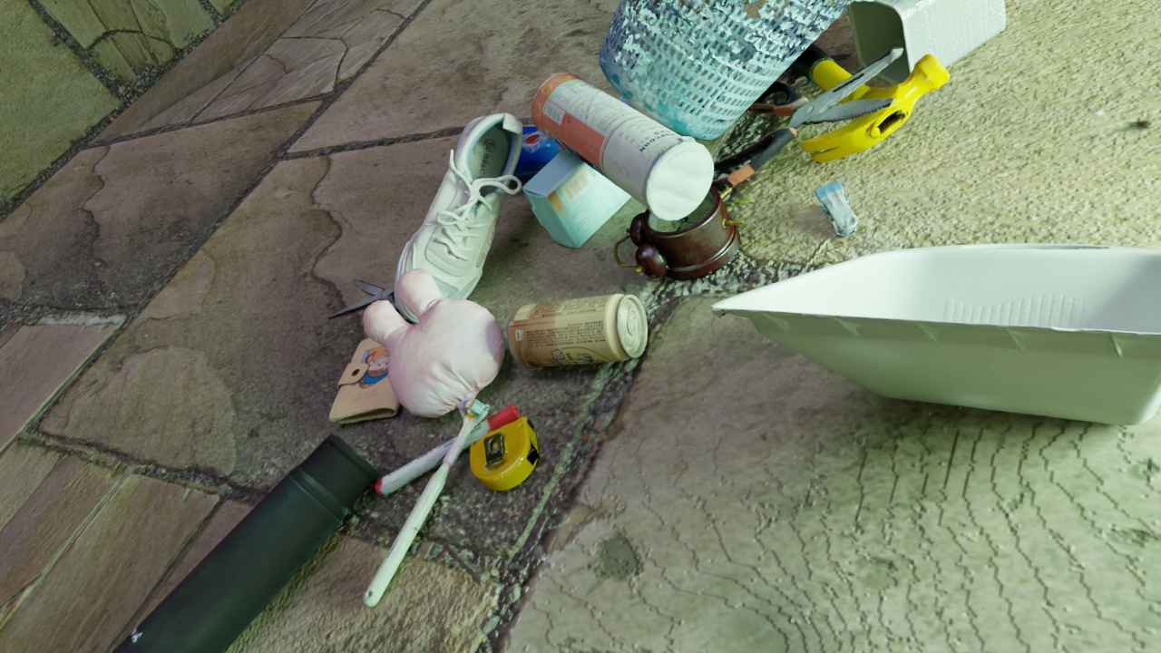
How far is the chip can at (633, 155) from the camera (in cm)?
78.3
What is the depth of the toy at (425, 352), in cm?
80.4
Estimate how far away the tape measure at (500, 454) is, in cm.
69.5
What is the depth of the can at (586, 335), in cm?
73.7
